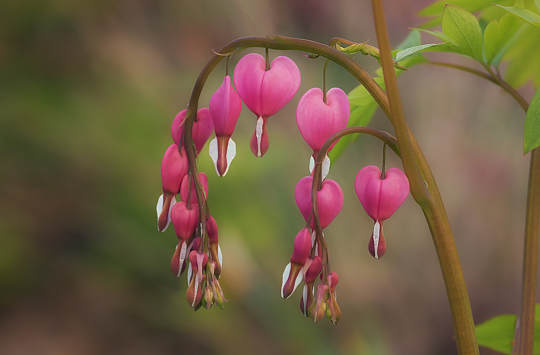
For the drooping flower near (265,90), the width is two centimetres.
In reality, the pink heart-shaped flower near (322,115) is two centimetres wide.
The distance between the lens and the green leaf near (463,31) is nineteen centimetres.
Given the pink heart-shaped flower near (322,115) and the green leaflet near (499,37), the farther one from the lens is the green leaflet.
